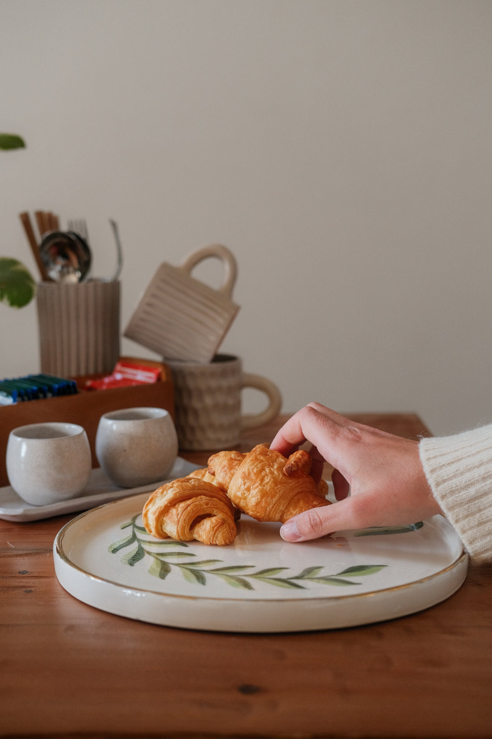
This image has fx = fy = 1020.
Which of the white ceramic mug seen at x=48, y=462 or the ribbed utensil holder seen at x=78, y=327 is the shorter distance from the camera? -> the white ceramic mug
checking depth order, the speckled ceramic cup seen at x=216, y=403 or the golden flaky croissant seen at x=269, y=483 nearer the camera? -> the golden flaky croissant
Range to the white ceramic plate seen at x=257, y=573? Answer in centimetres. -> 70.3 cm
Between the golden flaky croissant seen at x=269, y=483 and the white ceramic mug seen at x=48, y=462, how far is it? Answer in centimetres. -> 19.2 cm
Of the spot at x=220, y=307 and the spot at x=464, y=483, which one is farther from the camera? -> the spot at x=220, y=307
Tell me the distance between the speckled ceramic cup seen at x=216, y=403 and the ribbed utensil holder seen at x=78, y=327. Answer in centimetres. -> 16.5 cm
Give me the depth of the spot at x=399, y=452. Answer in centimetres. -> 74.9 cm
